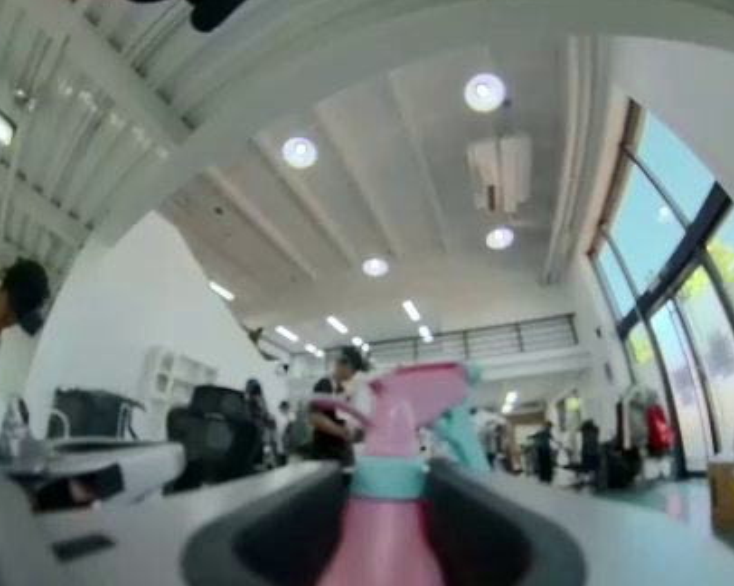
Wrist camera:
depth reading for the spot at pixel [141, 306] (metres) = 2.98
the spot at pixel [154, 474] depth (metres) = 0.12
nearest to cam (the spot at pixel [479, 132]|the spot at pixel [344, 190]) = spot at pixel [479, 132]
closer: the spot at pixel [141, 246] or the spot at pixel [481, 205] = spot at pixel [141, 246]
